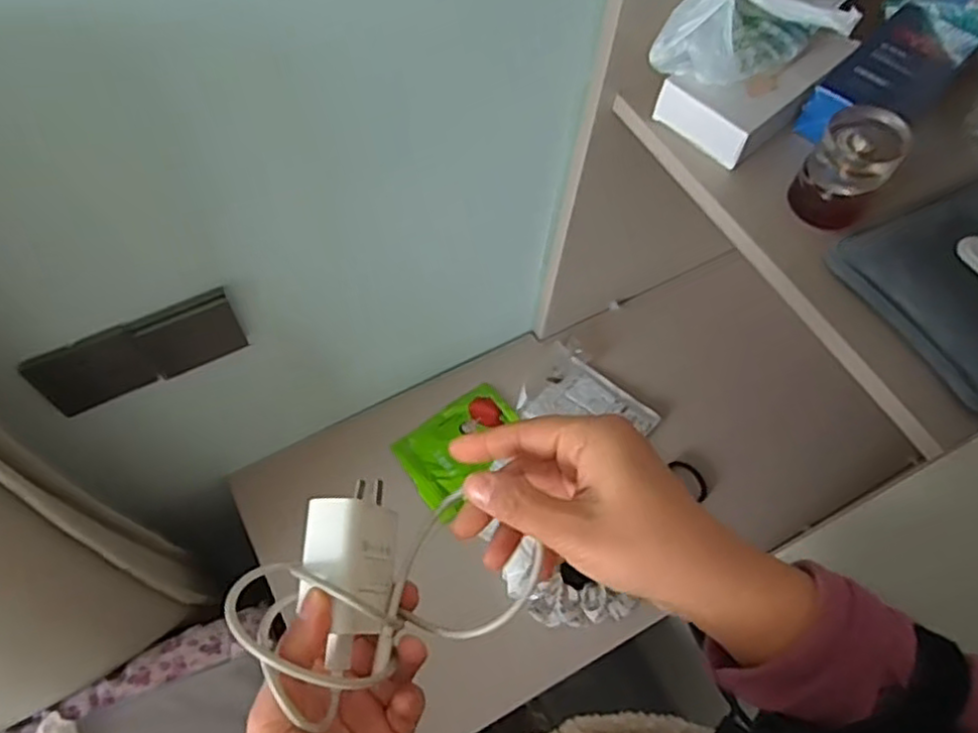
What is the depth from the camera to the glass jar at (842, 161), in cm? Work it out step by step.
Edge pixels: (889, 110), (807, 225)
Actual size parallel to the image plane ≈ 11.4 cm
Apparent size = sqrt((889 - 807)^2 + (225 - 110)^2) = 141 px
Focal length ≈ 690 px
Depth = focal length * actual size / apparent size = 690 * 11.4 / 141 = 55.8 cm
